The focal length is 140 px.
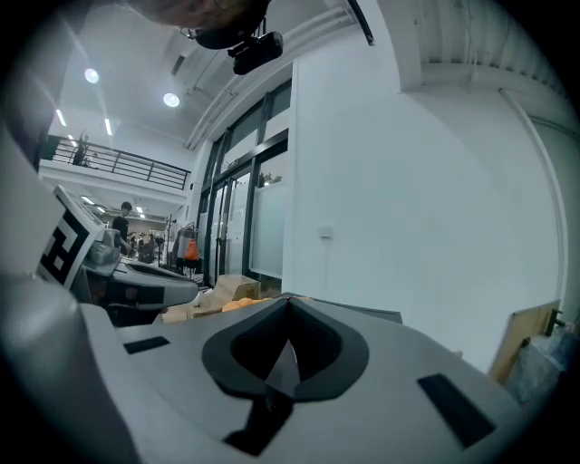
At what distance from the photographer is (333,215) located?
3.135ft

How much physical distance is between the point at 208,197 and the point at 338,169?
3397 millimetres

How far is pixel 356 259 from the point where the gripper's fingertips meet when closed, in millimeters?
854

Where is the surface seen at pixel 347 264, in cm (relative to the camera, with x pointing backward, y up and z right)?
(-85.5, -22.2, 39.3)

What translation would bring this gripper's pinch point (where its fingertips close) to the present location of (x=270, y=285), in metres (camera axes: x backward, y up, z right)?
(-1.573, -0.655, -0.222)

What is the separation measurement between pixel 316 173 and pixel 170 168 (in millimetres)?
4440

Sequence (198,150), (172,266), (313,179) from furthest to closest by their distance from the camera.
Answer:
(198,150)
(172,266)
(313,179)

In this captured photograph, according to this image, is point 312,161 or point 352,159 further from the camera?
point 312,161

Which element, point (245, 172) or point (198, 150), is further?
point (198, 150)

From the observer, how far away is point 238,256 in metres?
2.111

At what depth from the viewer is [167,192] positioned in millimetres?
3127

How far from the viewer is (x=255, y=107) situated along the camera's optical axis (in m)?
2.525

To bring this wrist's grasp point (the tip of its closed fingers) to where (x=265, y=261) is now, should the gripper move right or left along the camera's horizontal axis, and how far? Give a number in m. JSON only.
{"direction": "left", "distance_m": 0.287}

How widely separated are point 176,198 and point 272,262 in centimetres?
384.5

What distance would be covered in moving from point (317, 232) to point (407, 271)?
647 mm

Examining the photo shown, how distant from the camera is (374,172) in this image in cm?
79.2

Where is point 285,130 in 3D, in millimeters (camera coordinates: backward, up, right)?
(-1678, 1424, -47)

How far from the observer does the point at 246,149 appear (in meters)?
2.370

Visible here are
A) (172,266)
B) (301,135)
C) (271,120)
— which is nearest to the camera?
(301,135)

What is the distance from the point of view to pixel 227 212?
250.6cm

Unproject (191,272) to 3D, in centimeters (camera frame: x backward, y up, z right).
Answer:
(-281.4, -99.5, -231.6)

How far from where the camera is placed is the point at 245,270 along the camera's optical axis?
191.4cm

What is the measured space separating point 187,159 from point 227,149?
1755 millimetres

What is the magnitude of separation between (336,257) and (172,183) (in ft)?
15.392

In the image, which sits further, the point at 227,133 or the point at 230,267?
the point at 227,133

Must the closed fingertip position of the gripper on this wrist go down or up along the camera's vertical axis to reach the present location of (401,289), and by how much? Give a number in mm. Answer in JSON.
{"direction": "down", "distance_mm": 289}

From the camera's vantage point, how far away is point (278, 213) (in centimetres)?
169.5
